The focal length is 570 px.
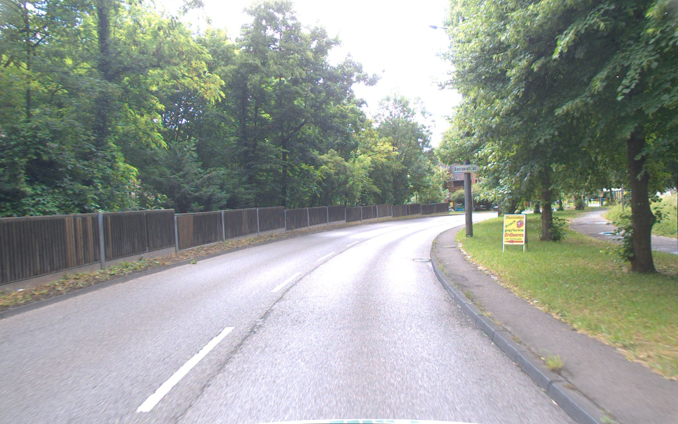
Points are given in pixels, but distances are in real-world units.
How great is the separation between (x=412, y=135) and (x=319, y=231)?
26.4 meters

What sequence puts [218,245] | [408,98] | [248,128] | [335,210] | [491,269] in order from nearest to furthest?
1. [491,269]
2. [218,245]
3. [248,128]
4. [335,210]
5. [408,98]

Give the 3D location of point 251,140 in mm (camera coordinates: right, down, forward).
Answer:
(-4729, -3296, 29075)

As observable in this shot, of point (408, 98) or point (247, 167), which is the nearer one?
point (247, 167)

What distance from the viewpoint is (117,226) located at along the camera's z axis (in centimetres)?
1262

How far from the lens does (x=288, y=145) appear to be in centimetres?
3072

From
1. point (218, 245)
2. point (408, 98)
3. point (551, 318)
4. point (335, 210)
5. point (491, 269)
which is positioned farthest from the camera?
point (408, 98)

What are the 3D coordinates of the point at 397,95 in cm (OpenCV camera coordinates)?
(507, -1031, 5468)

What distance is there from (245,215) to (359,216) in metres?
20.9

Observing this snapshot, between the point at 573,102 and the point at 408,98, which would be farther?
the point at 408,98

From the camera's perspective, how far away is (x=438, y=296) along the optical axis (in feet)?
34.1

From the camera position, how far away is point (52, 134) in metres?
12.3

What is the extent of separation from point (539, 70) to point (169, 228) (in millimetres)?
10351

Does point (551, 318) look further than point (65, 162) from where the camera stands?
No

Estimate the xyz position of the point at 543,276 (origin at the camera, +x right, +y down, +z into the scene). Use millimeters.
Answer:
(3468, 1118, 9917)

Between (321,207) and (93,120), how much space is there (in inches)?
784

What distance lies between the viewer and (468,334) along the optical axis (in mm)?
7244

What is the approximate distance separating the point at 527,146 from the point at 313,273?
18.2 ft

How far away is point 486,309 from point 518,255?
23.7 ft

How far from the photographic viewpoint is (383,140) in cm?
4963

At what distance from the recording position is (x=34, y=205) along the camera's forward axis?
11.2 metres

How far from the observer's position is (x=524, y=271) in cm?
1111

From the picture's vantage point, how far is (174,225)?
1574 cm
